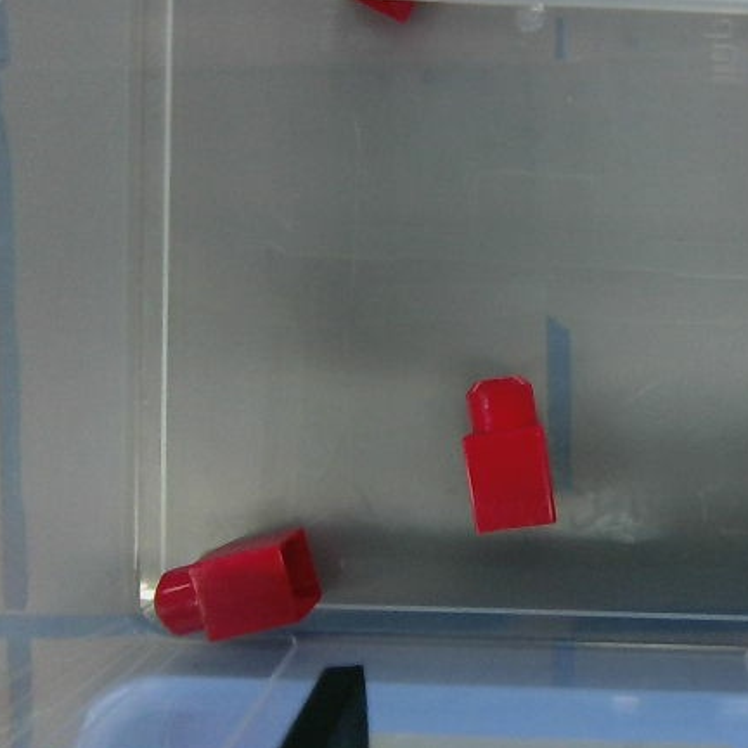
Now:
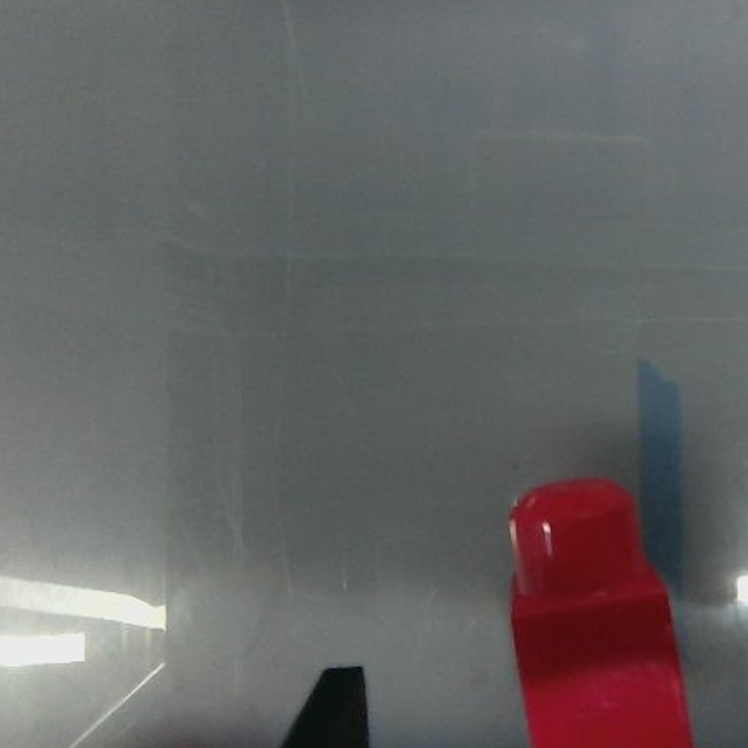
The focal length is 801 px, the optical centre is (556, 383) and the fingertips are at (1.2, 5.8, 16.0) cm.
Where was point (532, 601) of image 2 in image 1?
[474, 435]
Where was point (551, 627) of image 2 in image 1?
[483, 446]
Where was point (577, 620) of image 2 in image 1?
[497, 443]
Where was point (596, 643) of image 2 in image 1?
[506, 455]
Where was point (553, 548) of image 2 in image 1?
[487, 409]
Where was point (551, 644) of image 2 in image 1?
[483, 455]
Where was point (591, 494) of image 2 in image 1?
[509, 382]
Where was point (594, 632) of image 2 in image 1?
[505, 449]
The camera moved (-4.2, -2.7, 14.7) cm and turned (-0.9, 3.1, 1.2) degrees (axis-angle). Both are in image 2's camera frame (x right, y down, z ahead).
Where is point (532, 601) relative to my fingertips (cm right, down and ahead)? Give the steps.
In image 1: (474, 435)
Lens distortion: small
With the camera's turn undone = (474, 435) rotated by (0.9, -3.1, -1.2) degrees = (431, 425)
Disparity in y = 425 − 601 = -176 px
Pixels from centre = 425 − 383 = 42 px
Depth = (focal length × move down − pixels from centre × move ahead) ÷ disparity = (801 × (-2.7) − 42 × 14.7) ÷ (-176) = (-2162.7 − 617.4) ÷ (-176) = -2780.1 ÷ (-176) = 15.8 cm
Right of the camera = (x − centre x) × depth ÷ focal length = (532 − 556) × 15.8 ÷ 801 = -0.5 cm
Down from the camera = (y − centre y) × depth ÷ focal length = (601 − 383) × 15.8 ÷ 801 = 4.3 cm
From the fingertips = (right, down, depth) − fingertips = (-0.5, 4.3, 15.8) − (1.2, 5.8, 16.0) = (-1.7, -1.5, -0.2) cm
Between the fingers? maybe
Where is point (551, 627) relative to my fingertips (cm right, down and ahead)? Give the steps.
In image 1: (483, 446)
Lens distortion: small
With the camera's turn undone = (483, 446) rotated by (0.9, -3.1, -1.2) degrees = (440, 436)
Disparity in y = 436 − 627 = -191 px
Pixels from centre = 436 − 383 = 53 px
Depth = (focal length × move down − pixels from centre × move ahead) ÷ disparity = (801 × (-2.7) − 53 × 14.7) ÷ (-191) = (-2162.7 − 779.1) ÷ (-191) = -2941.8 ÷ (-191) = 15.4 cm
Right of the camera = (x − centre x) × depth ÷ focal length = (551 − 556) × 15.4 ÷ 801 = -0.1 cm
Down from the camera = (y − centre y) × depth ÷ focal length = (627 − 383) × 15.4 ÷ 801 = 4.7 cm
From the fingertips = (right, down, depth) − fingertips = (-0.1, 4.7, 15.4) − (1.2, 5.8, 16.0) = (-1.3, -1.1, -0.6) cm
Between the fingers? maybe
